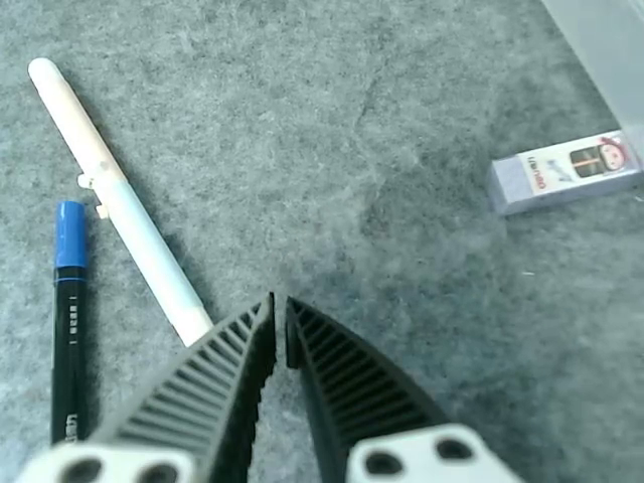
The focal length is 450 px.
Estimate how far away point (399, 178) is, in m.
0.172
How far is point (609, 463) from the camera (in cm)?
13.8
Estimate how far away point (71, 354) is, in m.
0.161
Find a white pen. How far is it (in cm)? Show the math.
Position in the image: (114, 191)
Edge pixels: (98, 210), (133, 189)
Size in the image = √((133 - 98)² + (210 - 189)²) = 41 px
True size ≈ 1.6 cm
Distance = focal length × true size / size in the image = 450 × 1.6 / 41 = 17.6 cm
